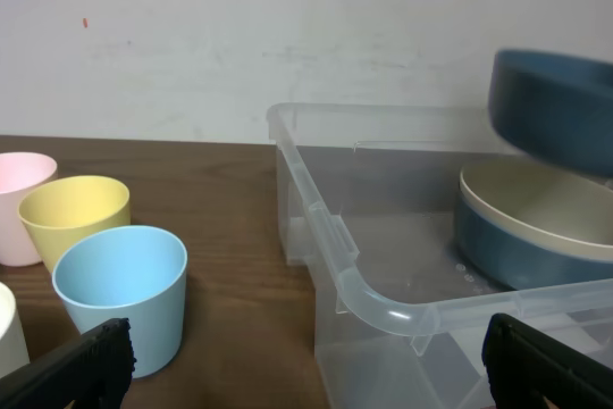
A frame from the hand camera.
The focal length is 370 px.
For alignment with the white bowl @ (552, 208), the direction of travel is right.
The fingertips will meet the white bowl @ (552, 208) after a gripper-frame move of 29 centimetres to the right, 11 centimetres down and 30 centimetres forward.
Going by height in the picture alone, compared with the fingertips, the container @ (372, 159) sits higher.
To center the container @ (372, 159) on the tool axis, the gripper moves 8 centimetres to the right and 6 centimetres down.
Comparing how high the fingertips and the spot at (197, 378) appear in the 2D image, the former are higher.
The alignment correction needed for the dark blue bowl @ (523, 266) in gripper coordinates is 21 centimetres to the right and 13 centimetres down.
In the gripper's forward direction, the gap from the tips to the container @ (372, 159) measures 33 centimetres.
